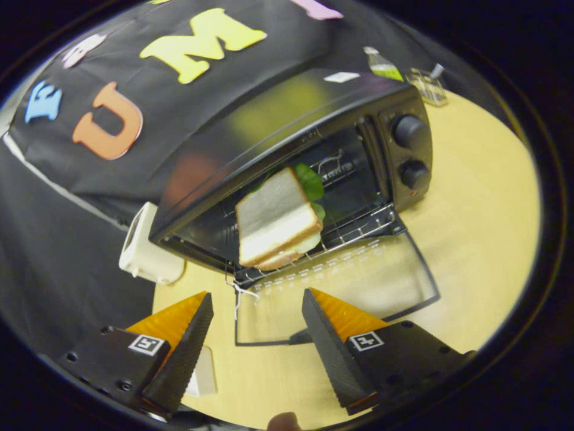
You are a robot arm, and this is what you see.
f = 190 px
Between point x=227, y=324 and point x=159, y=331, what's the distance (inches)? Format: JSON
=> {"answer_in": 10.2}
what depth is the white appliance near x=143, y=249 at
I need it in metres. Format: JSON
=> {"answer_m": 0.357}
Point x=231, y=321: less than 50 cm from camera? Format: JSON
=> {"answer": true}
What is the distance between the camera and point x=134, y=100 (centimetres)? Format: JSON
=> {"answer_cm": 35.4}
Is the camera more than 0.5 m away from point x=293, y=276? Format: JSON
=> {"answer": false}
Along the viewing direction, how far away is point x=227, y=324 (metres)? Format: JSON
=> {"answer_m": 0.278}
